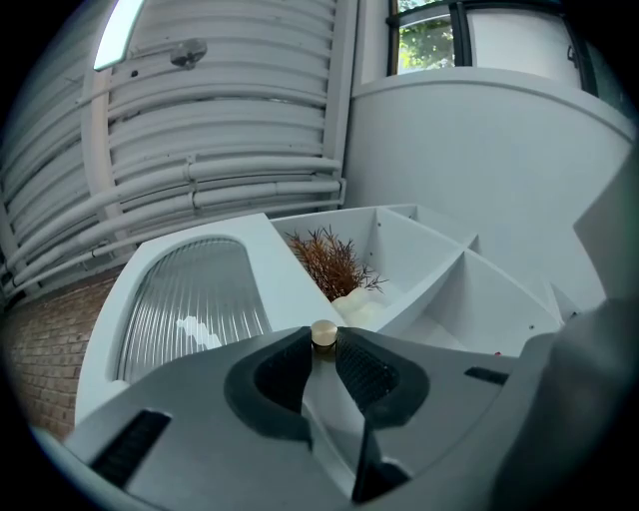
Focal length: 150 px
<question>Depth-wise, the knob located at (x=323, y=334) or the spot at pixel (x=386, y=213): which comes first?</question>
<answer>knob located at (x=323, y=334)</answer>
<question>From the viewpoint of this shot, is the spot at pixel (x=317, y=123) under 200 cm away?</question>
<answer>Yes</answer>
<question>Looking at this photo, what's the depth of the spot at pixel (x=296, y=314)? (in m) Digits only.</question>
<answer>0.130</answer>
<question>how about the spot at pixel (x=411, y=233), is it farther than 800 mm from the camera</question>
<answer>No</answer>
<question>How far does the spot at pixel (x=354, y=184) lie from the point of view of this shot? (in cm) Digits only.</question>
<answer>118.4</answer>
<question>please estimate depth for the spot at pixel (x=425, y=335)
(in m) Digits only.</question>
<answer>0.350</answer>
